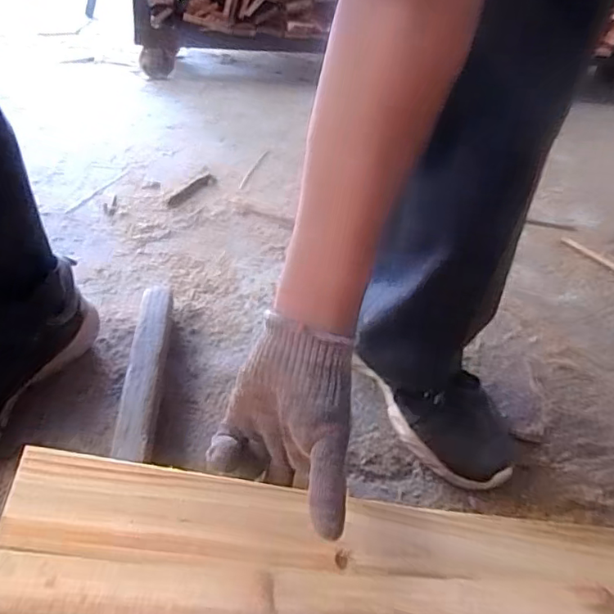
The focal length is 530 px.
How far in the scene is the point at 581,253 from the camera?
0.931m

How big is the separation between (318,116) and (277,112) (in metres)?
1.173

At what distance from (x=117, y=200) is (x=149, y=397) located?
20.95 inches

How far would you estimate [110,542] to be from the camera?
14.31 inches

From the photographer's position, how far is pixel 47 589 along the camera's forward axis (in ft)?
1.099

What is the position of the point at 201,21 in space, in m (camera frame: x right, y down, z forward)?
(-0.320, -0.864, 1.530)

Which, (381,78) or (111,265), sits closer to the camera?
(381,78)

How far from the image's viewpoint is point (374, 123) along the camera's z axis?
313mm

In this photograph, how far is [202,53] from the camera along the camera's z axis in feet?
6.273

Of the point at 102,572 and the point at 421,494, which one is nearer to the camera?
the point at 102,572

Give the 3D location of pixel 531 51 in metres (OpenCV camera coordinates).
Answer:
(0.159, -0.181, 0.364)

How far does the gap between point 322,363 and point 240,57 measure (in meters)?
1.914

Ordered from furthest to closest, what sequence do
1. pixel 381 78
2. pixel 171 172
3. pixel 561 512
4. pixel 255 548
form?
pixel 171 172, pixel 561 512, pixel 255 548, pixel 381 78

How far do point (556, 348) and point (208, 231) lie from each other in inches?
21.45

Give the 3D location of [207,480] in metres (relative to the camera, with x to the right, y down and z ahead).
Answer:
(-0.074, 0.127, 0.405)

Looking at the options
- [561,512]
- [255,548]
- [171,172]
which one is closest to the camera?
[255,548]

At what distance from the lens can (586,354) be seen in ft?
2.298

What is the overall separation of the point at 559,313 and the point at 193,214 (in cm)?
60.2

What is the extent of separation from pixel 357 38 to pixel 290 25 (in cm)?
140.9

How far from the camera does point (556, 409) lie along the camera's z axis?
0.613 metres

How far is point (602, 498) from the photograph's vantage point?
0.528 m

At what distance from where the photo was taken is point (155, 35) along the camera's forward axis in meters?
1.550

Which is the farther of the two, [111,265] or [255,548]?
[111,265]
